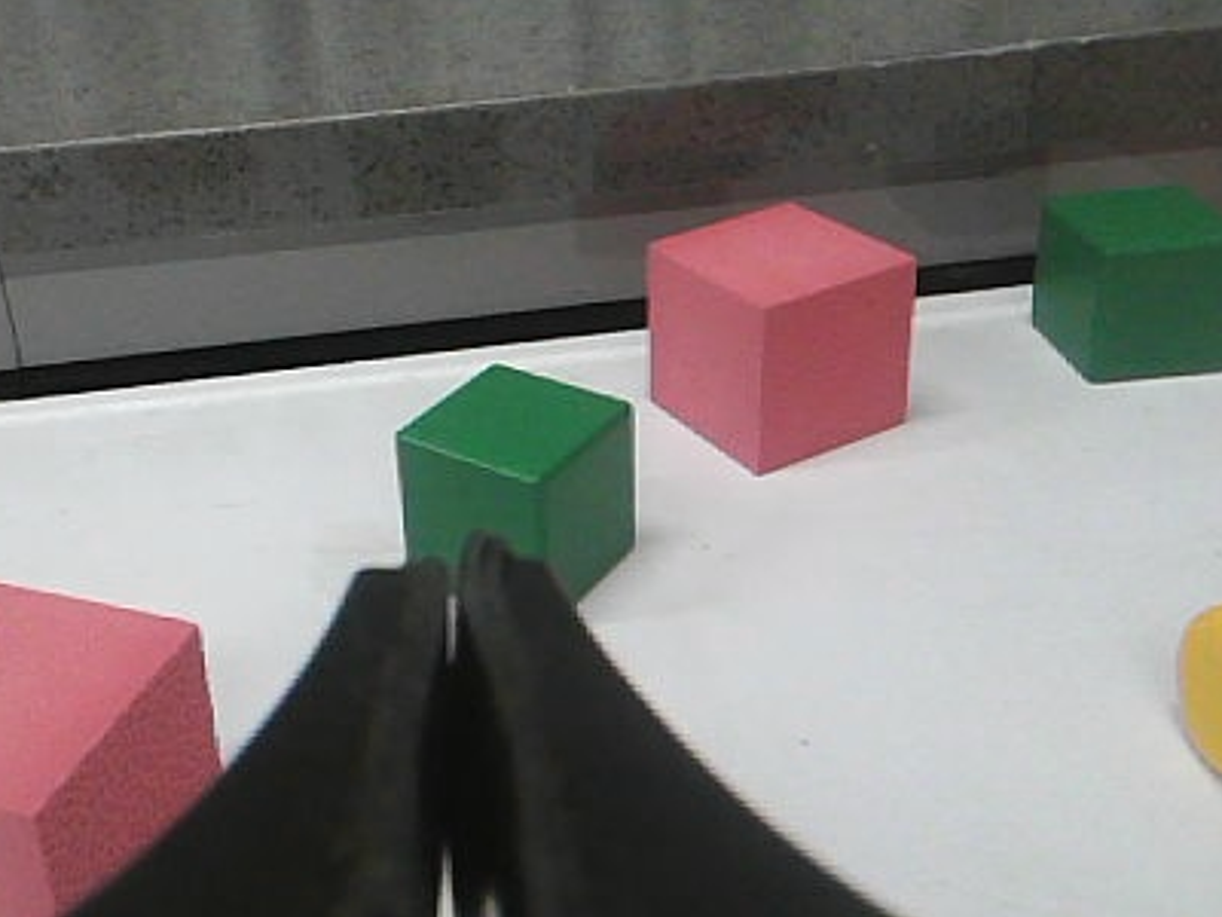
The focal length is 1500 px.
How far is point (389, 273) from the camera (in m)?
0.549
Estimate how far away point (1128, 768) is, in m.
0.350
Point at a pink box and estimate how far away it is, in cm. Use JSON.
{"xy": [13, 750], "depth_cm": 29.6}
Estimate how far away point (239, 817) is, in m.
0.076
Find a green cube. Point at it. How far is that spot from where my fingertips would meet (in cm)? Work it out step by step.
Where the fingertips would meet: at (442, 748), depth ≈ 11.6 cm
Green cube: at (1141, 267), depth ≈ 48.5 cm
Forward = object depth - fingertip depth = 48.5 - 11.6 = 36.9 cm
Right of the fingertips ≈ 22.2 cm
Down from the fingertips ≈ -5.0 cm
Distance = sqrt(forward^2 + right^2 + down^2) = sqrt(36.9^2 + 22.2^2 + (-5.0)^2) = 43.4 cm
